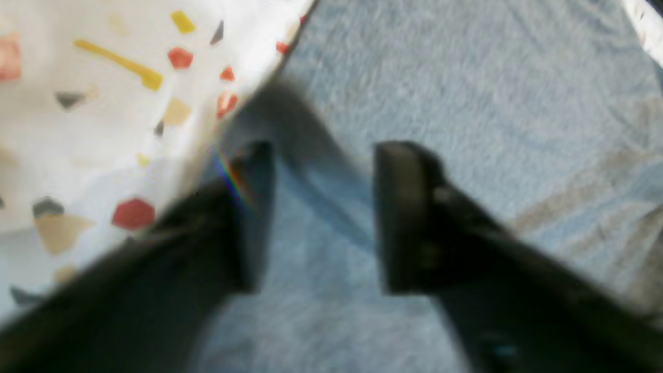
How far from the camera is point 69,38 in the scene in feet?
0.41

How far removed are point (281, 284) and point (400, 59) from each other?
0.14m

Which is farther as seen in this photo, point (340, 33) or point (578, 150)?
point (578, 150)

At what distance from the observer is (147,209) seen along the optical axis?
14.1 centimetres

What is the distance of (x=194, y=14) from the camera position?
148 mm

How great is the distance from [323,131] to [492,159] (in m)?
0.14

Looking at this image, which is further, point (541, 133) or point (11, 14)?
point (541, 133)

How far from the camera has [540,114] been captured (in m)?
0.28

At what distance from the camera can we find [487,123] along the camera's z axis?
0.808 ft

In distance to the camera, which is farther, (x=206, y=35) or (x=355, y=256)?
(x=355, y=256)

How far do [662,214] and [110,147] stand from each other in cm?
51.9

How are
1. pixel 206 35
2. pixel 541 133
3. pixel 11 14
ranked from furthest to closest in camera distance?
pixel 541 133, pixel 206 35, pixel 11 14

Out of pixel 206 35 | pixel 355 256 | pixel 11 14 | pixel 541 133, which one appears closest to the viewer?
pixel 11 14

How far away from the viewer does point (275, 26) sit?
6.53 inches

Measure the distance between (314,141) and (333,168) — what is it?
0.02 m

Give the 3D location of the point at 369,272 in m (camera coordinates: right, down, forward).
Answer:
(0.020, 0.046, 0.191)

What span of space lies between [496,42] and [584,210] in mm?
168

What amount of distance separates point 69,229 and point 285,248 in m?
0.09

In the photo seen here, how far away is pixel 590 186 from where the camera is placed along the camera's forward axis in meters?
0.31

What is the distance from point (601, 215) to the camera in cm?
32.0

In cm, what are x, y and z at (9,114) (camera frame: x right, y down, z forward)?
(-10.8, -2.4, 11.9)

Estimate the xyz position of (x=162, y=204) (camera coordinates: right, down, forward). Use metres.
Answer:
(-0.067, 0.007, 0.144)

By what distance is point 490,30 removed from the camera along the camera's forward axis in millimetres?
246
